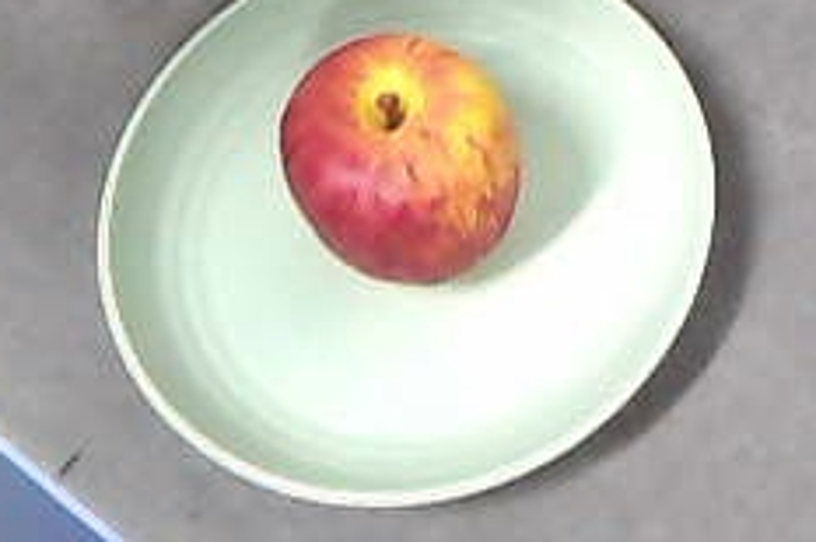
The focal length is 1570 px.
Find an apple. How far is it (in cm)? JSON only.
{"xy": [404, 162], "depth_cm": 45.7}
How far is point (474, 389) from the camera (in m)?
0.498
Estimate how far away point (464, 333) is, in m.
0.506
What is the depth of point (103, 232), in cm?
50.8
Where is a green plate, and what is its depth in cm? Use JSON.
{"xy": [334, 382], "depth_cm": 50.3}
